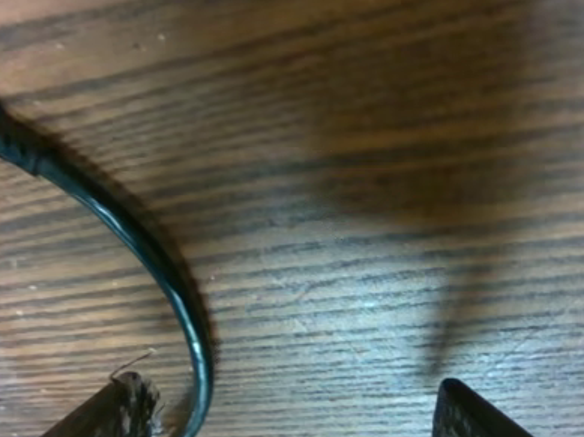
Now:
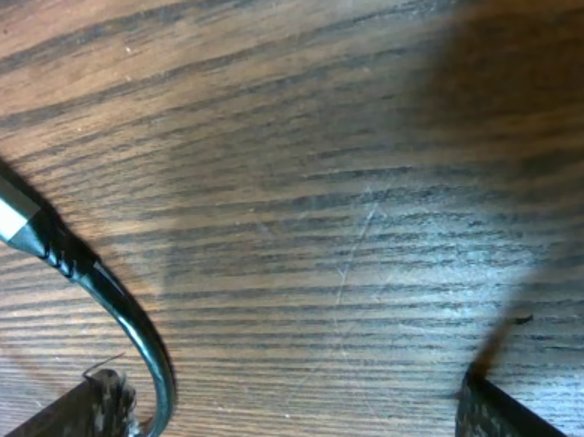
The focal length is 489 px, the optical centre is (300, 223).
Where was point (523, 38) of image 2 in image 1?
out of view
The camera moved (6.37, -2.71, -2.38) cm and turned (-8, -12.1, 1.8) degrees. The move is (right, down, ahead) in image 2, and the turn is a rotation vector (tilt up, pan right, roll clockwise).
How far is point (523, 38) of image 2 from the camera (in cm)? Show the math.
Match in image 1: out of view, so can't triangulate
Depth ≈ 5.9 cm
